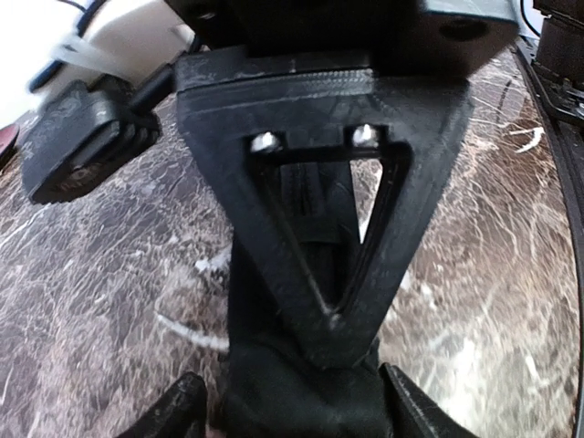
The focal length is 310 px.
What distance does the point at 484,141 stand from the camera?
0.174 meters

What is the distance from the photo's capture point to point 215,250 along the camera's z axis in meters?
0.146

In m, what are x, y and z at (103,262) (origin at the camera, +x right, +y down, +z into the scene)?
(-0.098, 0.023, 0.150)

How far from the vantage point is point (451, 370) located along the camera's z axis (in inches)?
3.69

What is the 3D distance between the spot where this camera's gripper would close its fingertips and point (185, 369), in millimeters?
44

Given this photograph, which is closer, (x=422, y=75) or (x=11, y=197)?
(x=422, y=75)

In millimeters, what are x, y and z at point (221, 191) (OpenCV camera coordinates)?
(-14, -6, 68)

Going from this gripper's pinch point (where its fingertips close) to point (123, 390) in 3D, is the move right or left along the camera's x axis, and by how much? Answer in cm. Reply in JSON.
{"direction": "left", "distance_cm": 6.8}

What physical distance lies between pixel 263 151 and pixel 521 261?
13.0cm

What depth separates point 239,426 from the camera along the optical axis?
86 mm

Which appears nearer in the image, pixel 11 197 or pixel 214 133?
pixel 214 133

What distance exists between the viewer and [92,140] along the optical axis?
80 millimetres

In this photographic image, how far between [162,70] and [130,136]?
2.3cm

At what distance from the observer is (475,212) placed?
139 mm

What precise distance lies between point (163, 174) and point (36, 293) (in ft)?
0.365

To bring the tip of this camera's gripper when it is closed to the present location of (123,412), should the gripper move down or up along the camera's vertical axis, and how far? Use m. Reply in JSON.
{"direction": "down", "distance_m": 0.022}

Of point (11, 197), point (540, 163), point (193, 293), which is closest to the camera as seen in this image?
point (193, 293)

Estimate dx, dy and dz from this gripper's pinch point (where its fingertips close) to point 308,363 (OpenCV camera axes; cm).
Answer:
(0.5, -1.0, -0.2)

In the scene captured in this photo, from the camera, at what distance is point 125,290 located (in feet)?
0.446

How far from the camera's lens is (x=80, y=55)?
2.66 inches

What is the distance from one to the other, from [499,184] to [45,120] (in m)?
0.212

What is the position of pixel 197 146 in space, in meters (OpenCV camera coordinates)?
(-0.018, -0.016, 0.064)

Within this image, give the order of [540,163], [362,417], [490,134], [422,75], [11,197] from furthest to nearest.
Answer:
[11,197] > [490,134] > [540,163] > [362,417] > [422,75]

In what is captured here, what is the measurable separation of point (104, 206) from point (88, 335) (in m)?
0.090

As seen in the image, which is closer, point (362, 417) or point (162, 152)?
point (362, 417)

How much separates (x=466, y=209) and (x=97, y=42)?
169mm

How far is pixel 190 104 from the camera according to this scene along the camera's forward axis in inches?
2.39
